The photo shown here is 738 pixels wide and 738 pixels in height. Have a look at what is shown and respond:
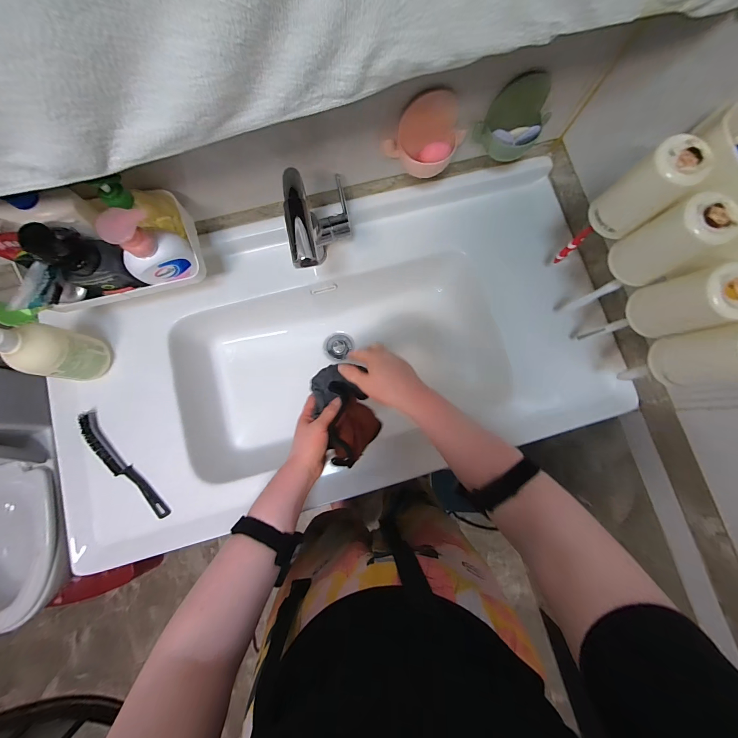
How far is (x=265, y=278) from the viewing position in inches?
26.24

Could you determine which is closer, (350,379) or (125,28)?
(125,28)

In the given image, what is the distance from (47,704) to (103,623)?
28.5 centimetres

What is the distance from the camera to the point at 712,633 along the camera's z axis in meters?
0.562

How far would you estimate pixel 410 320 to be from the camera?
29.13 inches

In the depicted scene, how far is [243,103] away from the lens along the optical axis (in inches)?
10.51

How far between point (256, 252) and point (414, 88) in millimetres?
389

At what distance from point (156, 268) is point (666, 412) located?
2.817 feet

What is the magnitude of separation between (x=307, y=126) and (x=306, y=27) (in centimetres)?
24.9

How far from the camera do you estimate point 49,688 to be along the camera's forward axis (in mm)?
1229

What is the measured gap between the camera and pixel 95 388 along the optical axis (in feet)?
1.874

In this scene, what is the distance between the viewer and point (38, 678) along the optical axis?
1.234 meters

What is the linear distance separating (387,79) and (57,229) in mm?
432

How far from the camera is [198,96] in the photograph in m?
0.243

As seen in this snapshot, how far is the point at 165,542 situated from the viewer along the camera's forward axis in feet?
1.707

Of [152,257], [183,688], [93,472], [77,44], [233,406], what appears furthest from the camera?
[233,406]

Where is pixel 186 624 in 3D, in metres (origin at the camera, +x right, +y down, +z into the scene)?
(-0.178, 0.250, 0.306)

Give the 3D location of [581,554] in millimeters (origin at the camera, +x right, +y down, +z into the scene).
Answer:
(191, 166, 281)

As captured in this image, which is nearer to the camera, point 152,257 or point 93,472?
point 152,257

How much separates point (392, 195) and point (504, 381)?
429 mm

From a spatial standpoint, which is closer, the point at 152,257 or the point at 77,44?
the point at 77,44

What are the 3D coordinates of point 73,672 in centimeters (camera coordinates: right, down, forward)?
(-119.5, 122.7, 126.7)

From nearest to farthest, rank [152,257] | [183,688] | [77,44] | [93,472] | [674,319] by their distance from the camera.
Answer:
1. [77,44]
2. [183,688]
3. [674,319]
4. [152,257]
5. [93,472]
